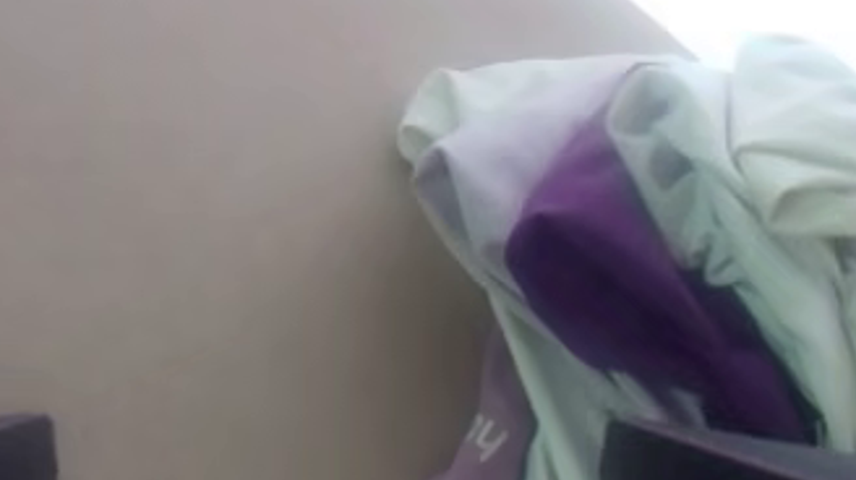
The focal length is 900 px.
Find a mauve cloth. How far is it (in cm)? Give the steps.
Location: (625, 306)
Edge pixels: (588, 365), (701, 280)
Size in the image = √((701 - 588)² + (365 - 280)²) = 141 px
True size ≈ 5.1 cm
Distance = focal length × true size / size in the image = 900 × 5.1 / 141 = 32.6 cm
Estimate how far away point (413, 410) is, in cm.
37.1
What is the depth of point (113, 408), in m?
0.32
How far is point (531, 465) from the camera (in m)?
0.35
